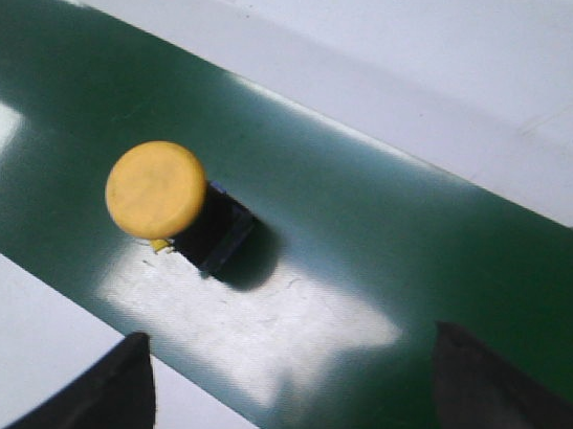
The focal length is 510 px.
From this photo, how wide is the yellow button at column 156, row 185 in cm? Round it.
4

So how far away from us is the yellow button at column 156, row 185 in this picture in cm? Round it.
18

